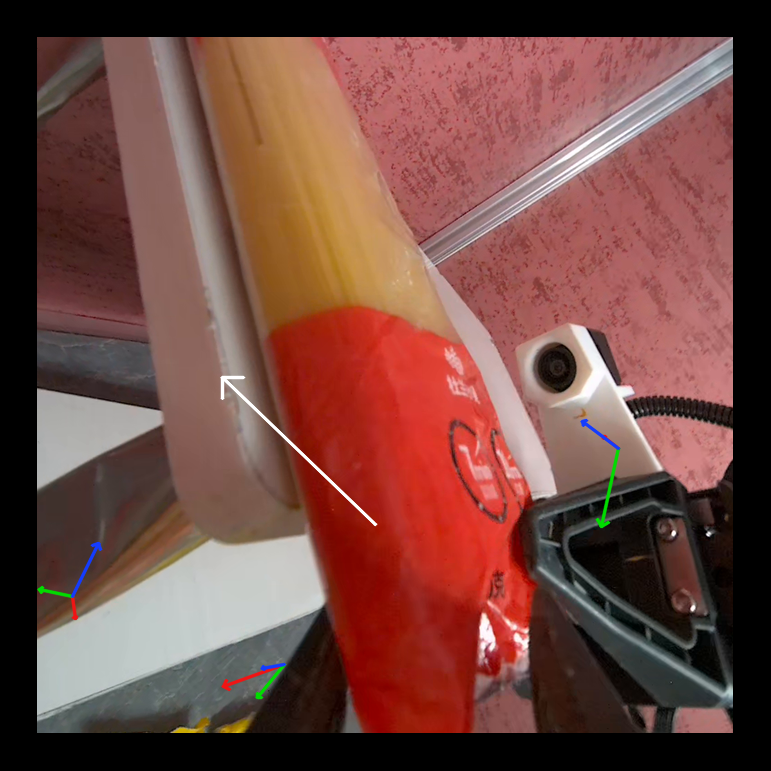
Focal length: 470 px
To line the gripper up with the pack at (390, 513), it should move 0.007 m to the left and 0.033 m up.
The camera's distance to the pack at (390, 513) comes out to 0.073 m.
